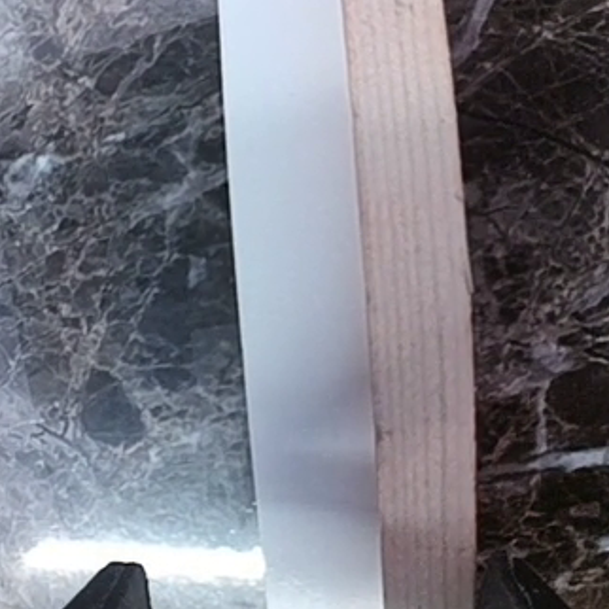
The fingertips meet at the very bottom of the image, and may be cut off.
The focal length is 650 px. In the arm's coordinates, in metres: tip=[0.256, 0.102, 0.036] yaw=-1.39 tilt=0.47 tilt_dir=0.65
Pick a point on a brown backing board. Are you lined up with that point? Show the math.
Brown backing board: pixel (401, 93)
Where the gripper would land: (346, 525)
Gap right in the image: about 0.012 m
Gap up in the image: about 0.078 m
Image right, in the arm's axes = (cos(yaw), sin(yaw)) = (cos(-1.39), sin(-1.39)) = (0.180, -0.984)
Image up, in the arm's axes = (-sin(yaw), cos(yaw)) = (0.984, 0.180)
Move = gap right * image right + gap up * image up = 0.012 * (0.180, -0.984) + 0.078 * (0.984, 0.180) = (0.079, 0.002) m
Target = tip + move = (0.256, 0.102) + (0.079, 0.002) = (0.335, 0.104) m
Distance to move = sqrt(0.079^2 + 0.002^2) = 0.079 m
Lined up (within 0.02 m)? 0.079 >= 0.02, so no
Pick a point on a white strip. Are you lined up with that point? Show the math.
White strip: pixel (311, 193)
Where the gripper would land: (346, 525)
Gap right in the image: about -0.003 m
Gap up in the image: about 0.063 m
Image right, in the arm's axes = (cos(yaw), sin(yaw)) = (cos(-1.39), sin(-1.39)) = (0.180, -0.984)
Image up, in the arm's axes = (-sin(yaw), cos(yaw)) = (0.984, 0.180)
Move = gap right * image right + gap up * image up = -0.003 * (0.180, -0.984) + 0.063 * (0.984, 0.180) = (0.061, 0.014) m
Target = tip + move = (0.256, 0.102) + (0.061, 0.014) = (0.317, 0.116) m
Distance to move = sqrt(0.061^2 + 0.014^2) = 0.063 m
Lined up (within 0.02 m)? 0.063 >= 0.02, so no
